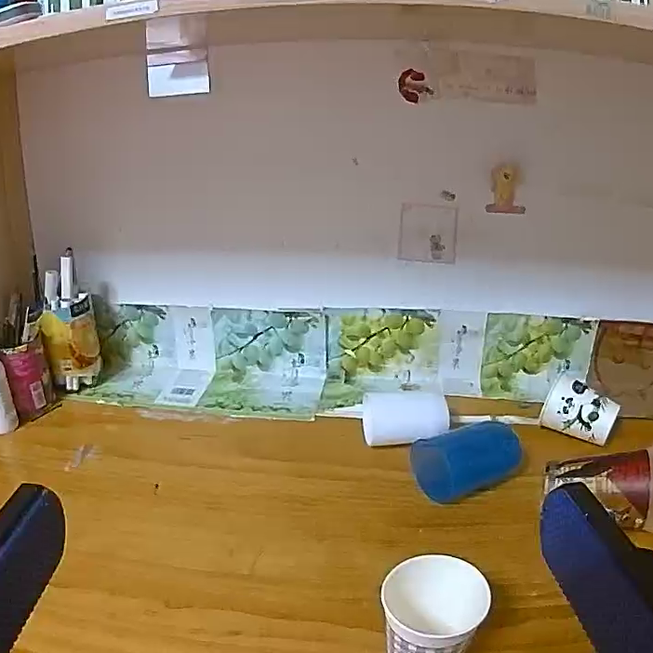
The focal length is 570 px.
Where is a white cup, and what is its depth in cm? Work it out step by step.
Location: (404, 417)
Opposite edges: (362, 420), (451, 415)
Size in the image = sqrt((451 - 362)^2 + (420 - 415)^2) = 89 px
Actual size: about 10.1 cm
Distance = focal length * actual size / size in the image = 570 * 10.1 / 89 = 64.7 cm
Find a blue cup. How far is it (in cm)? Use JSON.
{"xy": [467, 462], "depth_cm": 52.6}
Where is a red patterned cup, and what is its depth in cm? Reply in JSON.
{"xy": [613, 481], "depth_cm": 45.3}
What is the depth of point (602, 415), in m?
0.585
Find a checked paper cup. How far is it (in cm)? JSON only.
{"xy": [431, 618], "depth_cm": 35.7}
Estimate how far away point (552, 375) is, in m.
0.739
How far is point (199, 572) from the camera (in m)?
0.467
